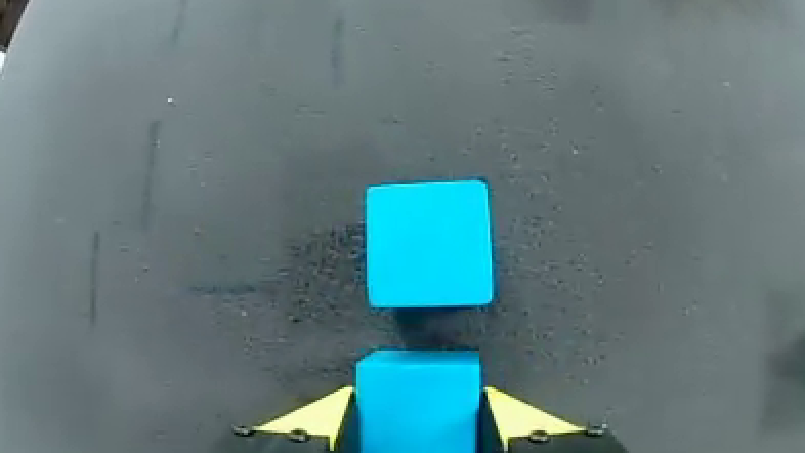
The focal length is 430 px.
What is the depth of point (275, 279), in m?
0.14
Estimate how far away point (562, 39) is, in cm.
14.1
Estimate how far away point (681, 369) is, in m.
0.12
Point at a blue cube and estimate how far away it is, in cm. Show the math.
Pixel: (427, 230)
Edge pixels: (427, 184), (431, 307)
Span in pixels = sqrt((431 - 427)^2 + (307 - 184)^2) = 123 px
Actual span: about 3.0 cm
Depth = focal length * actual span / span in pixels = 430 * 3.0 / 123 = 10.5 cm
